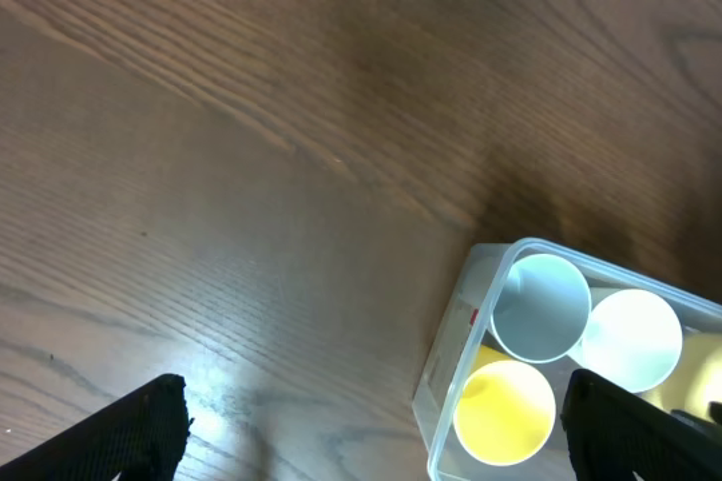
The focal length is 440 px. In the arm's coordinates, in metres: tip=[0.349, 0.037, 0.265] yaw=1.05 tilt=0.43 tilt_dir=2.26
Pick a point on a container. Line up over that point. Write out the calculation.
Container: pixel (703, 315)
Spot straight below the gripper: (313, 263)
Gap right in the image ≈ 0.287 m
Gap up in the image ≈ -0.032 m
Image right, in the arm's axes = (cos(yaw), sin(yaw)) = (cos(1.05), sin(1.05)) = (0.498, 0.867)
Image up, in the arm's axes = (-sin(yaw), cos(yaw)) = (-0.867, 0.498)
Move = gap right · image right + gap up · image up = 0.287 · (0.498, 0.867) + (-0.032) · (-0.867, 0.498) = (0.171, 0.233) m
New position = tip + move = (0.349, 0.037) + (0.171, 0.233) = (0.520, 0.270) m
Distance to move = √(0.171² + 0.233²) = 0.289 m
Lined up before moving (within 0.02 m)? 0.289 ≥ 0.02, so no
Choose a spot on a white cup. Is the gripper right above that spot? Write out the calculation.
White cup: pixel (629, 348)
Spot straight below the gripper: (313, 263)
Gap right in the image ≈ 0.231 m
Gap up in the image ≈ -0.057 m
Image right, in the arm's axes = (cos(yaw), sin(yaw)) = (cos(1.05), sin(1.05)) = (0.498, 0.867)
Image up, in the arm's axes = (-sin(yaw), cos(yaw)) = (-0.867, 0.498)
Move = gap right · image right + gap up · image up = 0.231 · (0.498, 0.867) + (-0.057) · (-0.867, 0.498) = (0.164, 0.172) m
New position = tip + move = (0.349, 0.037) + (0.164, 0.172) = (0.513, 0.209) m
Distance to move = √(0.164² + 0.172²) = 0.238 m
Lined up (within 0.02 m)? 0.238 ≥ 0.02, so no
